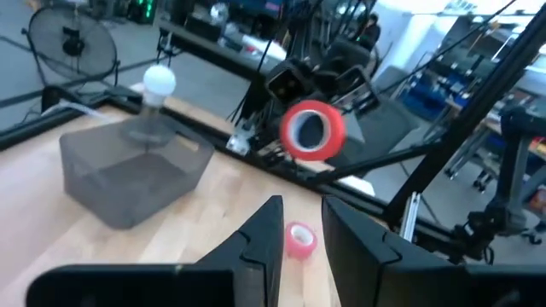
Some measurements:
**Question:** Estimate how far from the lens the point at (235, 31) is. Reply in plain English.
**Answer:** Estimated at 1.048 m.

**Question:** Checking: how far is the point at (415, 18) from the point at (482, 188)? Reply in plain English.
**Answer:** Estimated: 2.686 m.

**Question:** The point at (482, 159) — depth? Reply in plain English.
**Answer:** It's 3.973 m away.

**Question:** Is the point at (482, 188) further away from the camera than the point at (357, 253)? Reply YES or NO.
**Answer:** YES

